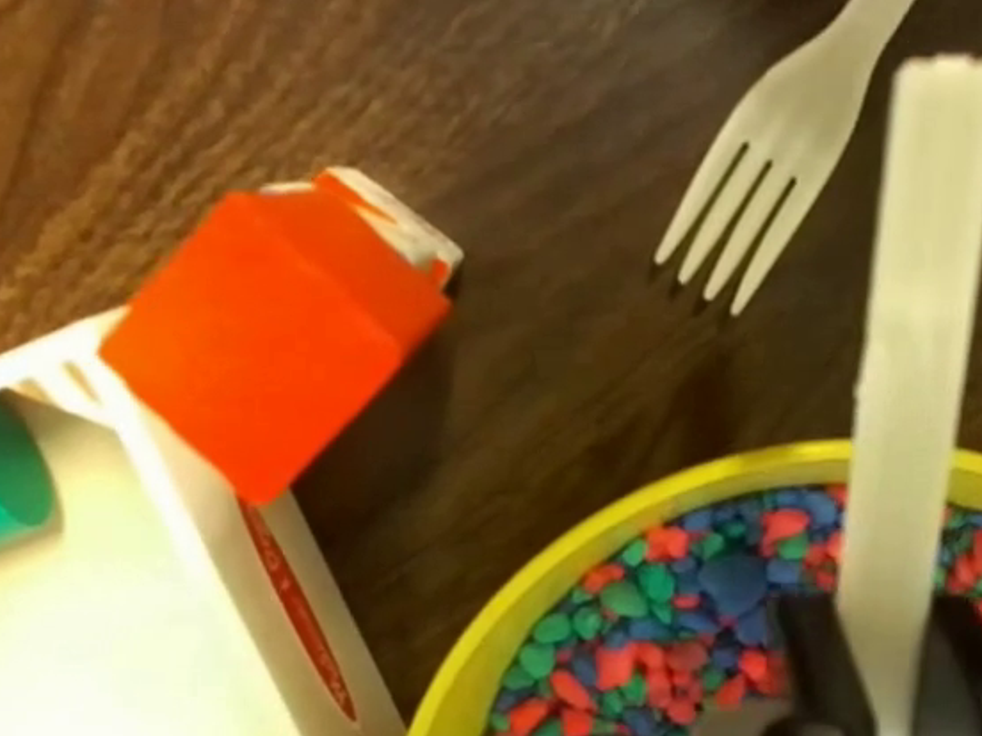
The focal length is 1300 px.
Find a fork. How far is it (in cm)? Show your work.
Location: (787, 134)
Opposite edges: (778, 64), (858, 111)
Apparent size = sqrt((858 - 778)^2 + (111 - 64)^2) = 93 px
Real size: about 1.9 cm
Distance = focal length * real size / apparent size = 1300 * 1.9 / 93 = 26.6 cm
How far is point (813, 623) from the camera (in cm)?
15.9
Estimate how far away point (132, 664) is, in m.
0.30
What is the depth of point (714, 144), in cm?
27.2
